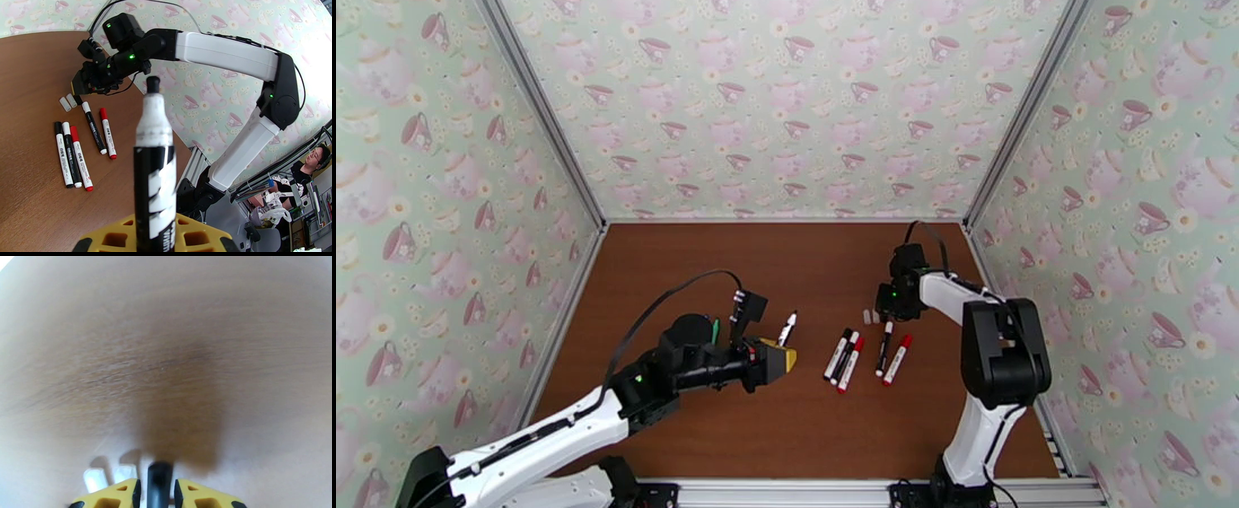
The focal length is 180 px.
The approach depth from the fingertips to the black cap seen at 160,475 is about 0.9 cm.
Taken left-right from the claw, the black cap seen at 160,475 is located 0.3 cm to the left.
